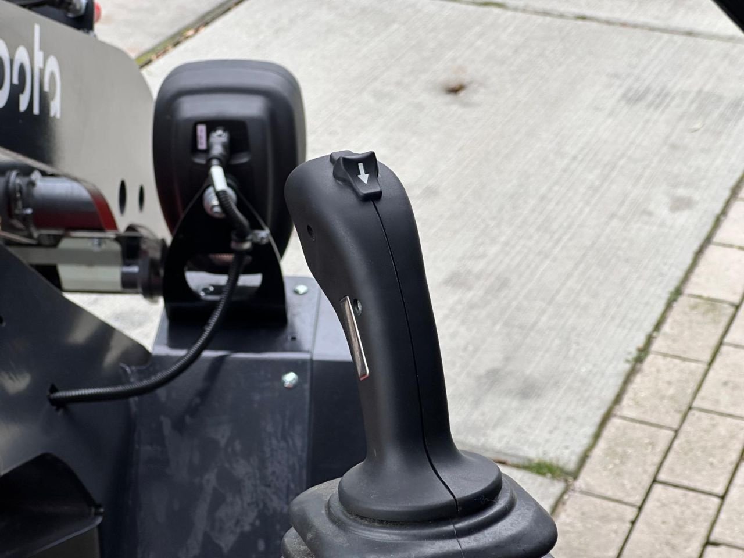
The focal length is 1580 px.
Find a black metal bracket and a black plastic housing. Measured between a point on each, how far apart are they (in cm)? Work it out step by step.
Black metal bracket: at (215, 259), depth: about 111.3 cm
Black plastic housing: at (247, 125), depth: about 109.1 cm
Difference across the image: about 9.5 cm
Depth difference = 111.3 - 109.1 = 2.2 cm
Distance = sqrt(difference across the image^2 + depth difference^2) = sqrt(9.5^2 + 2.2^2) = 9.8 cm
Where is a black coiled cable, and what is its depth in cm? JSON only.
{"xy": [193, 350], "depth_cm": 103.2}
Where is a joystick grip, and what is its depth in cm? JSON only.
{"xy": [386, 342], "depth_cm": 75.4}
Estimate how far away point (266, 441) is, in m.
1.052
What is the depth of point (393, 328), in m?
0.754
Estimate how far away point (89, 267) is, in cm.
118.0
